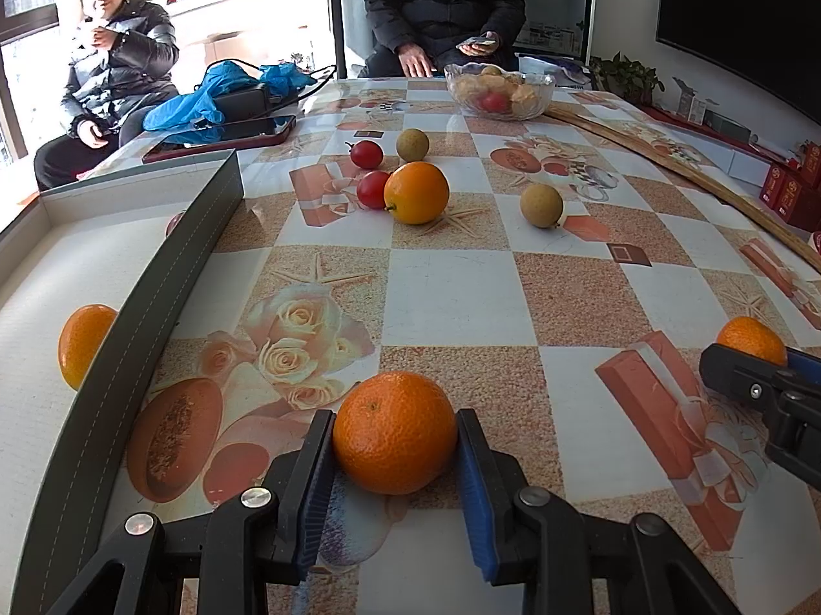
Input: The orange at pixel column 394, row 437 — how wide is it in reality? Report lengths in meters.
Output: approximately 0.034 meters
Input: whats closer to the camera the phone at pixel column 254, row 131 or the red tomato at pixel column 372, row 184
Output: the red tomato
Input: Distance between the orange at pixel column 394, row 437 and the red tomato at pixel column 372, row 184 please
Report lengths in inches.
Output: approximately 6.5 inches
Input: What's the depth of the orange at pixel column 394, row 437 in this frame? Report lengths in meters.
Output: approximately 0.098 meters
